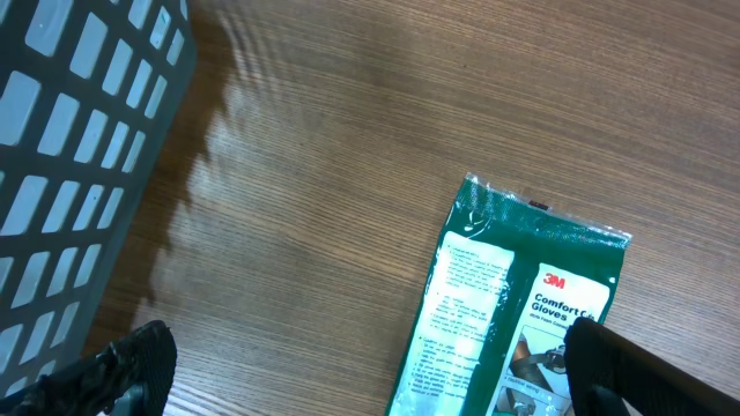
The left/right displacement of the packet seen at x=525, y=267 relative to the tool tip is 112 mm to the right.
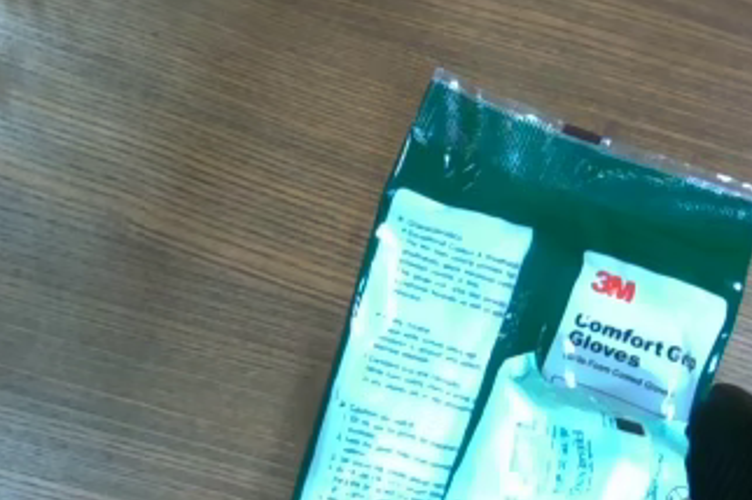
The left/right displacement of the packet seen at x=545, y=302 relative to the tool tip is 89 mm to the right.
